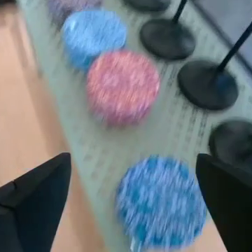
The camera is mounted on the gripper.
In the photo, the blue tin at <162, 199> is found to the right of the gripper.
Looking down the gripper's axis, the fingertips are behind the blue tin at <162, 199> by 2.7 centimetres.
